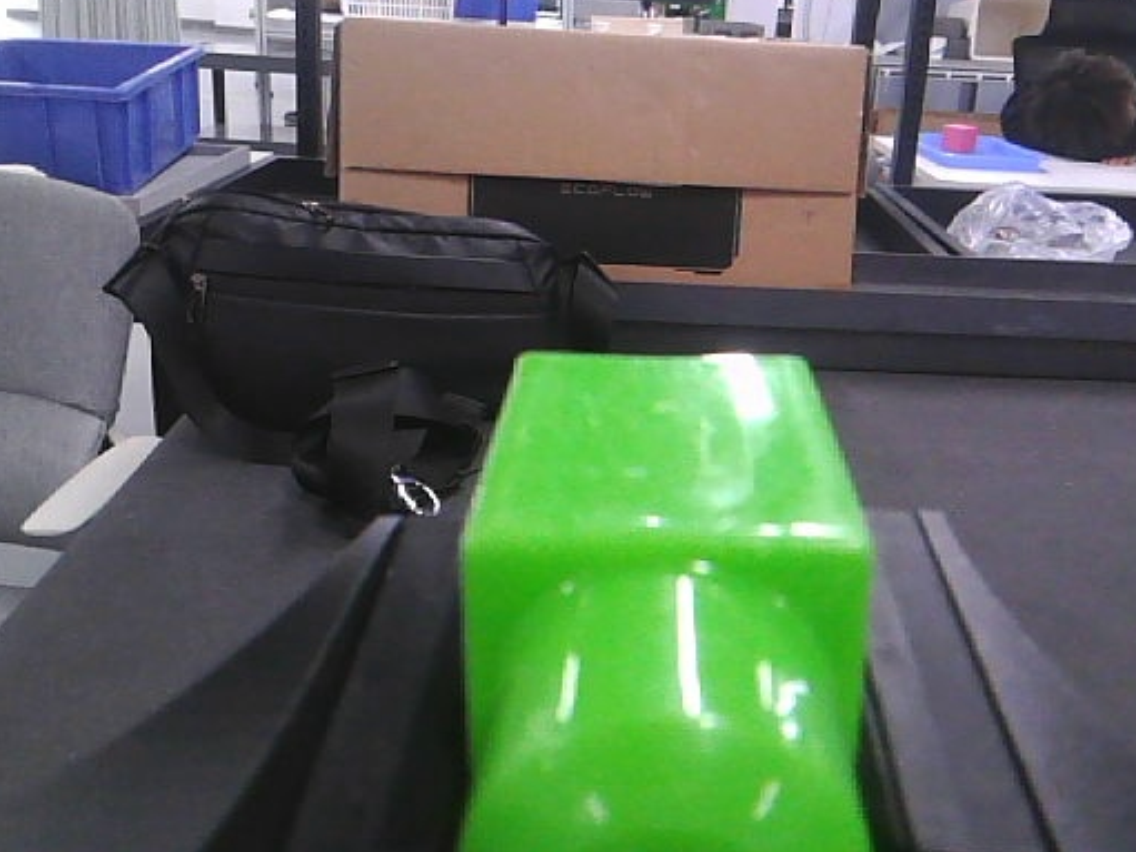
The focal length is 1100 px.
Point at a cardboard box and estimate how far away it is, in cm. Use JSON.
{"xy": [601, 147], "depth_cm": 93.3}
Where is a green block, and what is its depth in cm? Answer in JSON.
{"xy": [665, 548], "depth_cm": 8.2}
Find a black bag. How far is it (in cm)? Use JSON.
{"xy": [356, 312], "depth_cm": 78.5}
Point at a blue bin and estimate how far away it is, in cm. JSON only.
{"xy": [65, 112], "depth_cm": 135.9}
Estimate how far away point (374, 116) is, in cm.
91.7
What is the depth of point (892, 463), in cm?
81.0
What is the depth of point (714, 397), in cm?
9.9
